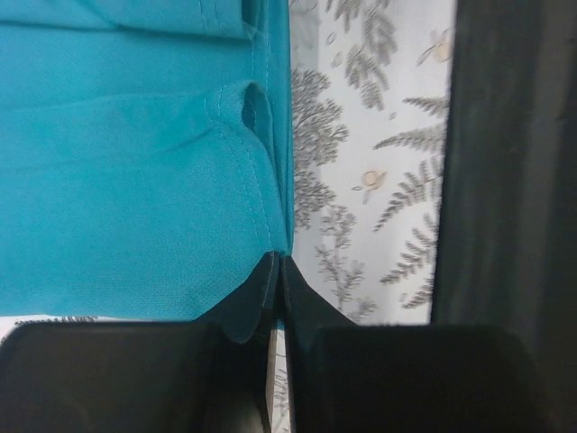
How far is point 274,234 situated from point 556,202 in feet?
0.526

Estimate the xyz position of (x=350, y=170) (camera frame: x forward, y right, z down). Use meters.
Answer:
(0.182, 0.035, -0.026)

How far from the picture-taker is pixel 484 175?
18.8cm

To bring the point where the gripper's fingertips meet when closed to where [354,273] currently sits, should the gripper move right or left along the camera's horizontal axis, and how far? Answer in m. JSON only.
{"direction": "right", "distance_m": 0.041}

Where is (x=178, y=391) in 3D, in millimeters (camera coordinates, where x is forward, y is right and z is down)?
(30, -9, 15)

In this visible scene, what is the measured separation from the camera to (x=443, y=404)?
0.029 metres

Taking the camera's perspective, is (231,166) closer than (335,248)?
Yes

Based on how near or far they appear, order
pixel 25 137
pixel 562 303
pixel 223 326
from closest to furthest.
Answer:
1. pixel 223 326
2. pixel 25 137
3. pixel 562 303

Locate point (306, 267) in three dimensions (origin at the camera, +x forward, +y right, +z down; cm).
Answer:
(18.7, 1.3, 2.5)

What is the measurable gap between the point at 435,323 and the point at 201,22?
0.193m

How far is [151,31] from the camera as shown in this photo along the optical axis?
0.153 m

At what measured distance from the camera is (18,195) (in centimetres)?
16.0

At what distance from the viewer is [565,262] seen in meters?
0.198

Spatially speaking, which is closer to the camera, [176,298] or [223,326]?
[223,326]

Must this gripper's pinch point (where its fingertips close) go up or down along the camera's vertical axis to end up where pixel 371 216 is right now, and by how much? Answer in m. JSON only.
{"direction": "up", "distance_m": 0.019}

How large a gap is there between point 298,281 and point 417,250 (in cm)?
10.7

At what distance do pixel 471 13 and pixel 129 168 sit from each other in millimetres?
185

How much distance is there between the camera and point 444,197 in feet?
0.616

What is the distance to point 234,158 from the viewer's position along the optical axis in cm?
15.9

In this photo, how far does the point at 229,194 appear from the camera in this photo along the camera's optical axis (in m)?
0.161

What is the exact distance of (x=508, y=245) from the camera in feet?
0.637

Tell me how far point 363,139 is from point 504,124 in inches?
3.02

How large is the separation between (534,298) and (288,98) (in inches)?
6.98

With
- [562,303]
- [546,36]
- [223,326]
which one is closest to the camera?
[223,326]

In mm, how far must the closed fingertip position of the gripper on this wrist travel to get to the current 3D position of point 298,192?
46

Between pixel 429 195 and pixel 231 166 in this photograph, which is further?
pixel 429 195

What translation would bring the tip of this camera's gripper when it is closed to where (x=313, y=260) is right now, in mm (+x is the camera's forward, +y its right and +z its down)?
(37, 18, 3)
